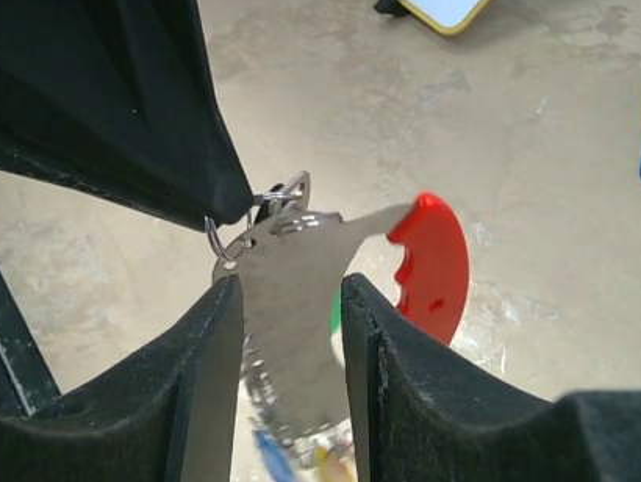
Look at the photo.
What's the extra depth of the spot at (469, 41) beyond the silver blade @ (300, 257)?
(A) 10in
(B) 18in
B
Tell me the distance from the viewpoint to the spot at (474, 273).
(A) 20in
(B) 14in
A
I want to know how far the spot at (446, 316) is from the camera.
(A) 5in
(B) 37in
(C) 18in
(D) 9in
D
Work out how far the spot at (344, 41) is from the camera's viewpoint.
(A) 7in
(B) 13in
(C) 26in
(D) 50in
C
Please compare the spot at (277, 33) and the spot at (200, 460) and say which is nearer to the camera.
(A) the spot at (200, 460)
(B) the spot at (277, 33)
A
